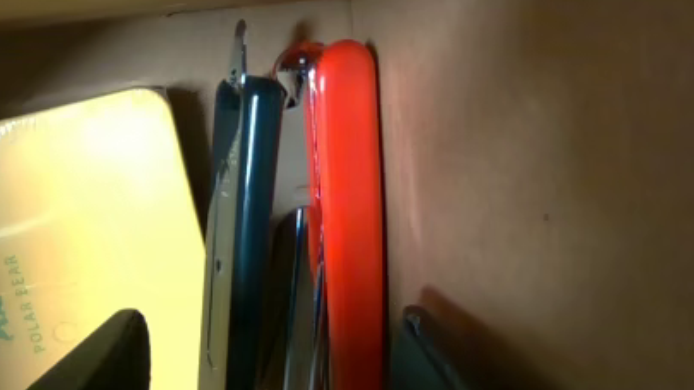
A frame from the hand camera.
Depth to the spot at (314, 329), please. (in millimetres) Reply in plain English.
It's roughly 125 millimetres from the lens.
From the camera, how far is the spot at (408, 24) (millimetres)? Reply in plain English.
Its depth is about 103 millimetres.
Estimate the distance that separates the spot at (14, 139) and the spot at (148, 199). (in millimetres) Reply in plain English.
Roughly 31 millimetres.
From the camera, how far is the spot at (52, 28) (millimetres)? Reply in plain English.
Approximately 112 millimetres.
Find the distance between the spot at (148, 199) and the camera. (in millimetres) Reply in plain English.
It's 118 millimetres away.
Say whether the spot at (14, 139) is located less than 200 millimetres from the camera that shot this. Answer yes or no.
yes
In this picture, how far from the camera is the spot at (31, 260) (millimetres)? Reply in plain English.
It's about 116 millimetres away.
